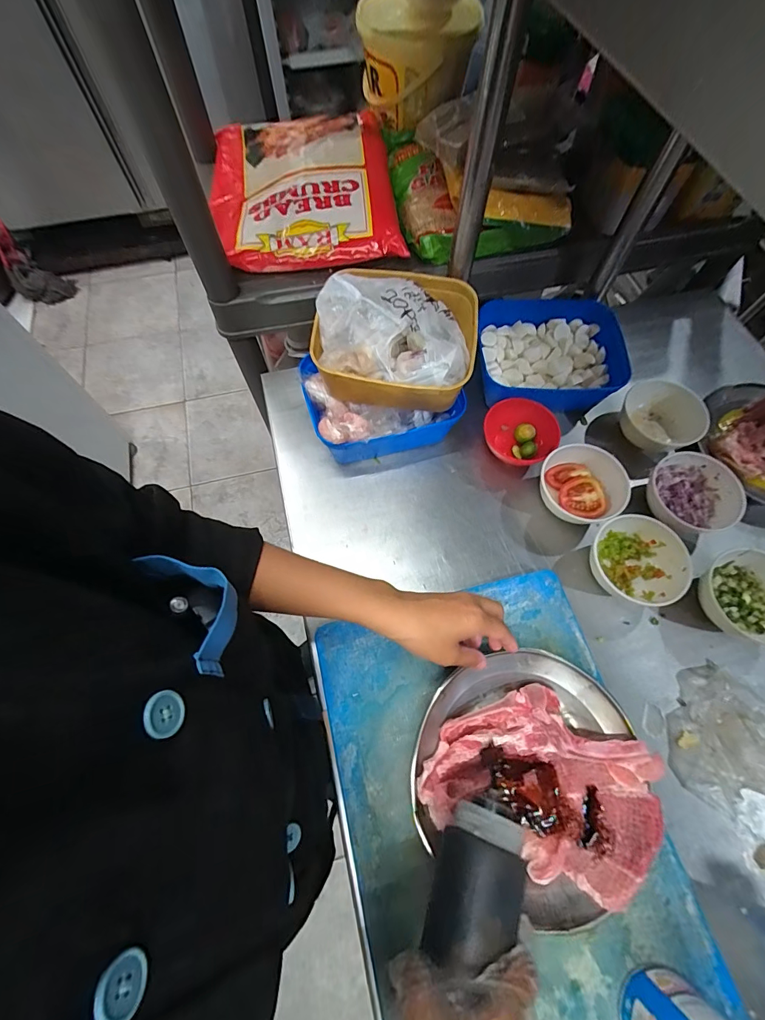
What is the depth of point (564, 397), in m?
0.585
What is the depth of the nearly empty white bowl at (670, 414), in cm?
58.3
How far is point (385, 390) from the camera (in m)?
0.477
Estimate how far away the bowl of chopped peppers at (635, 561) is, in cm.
50.3
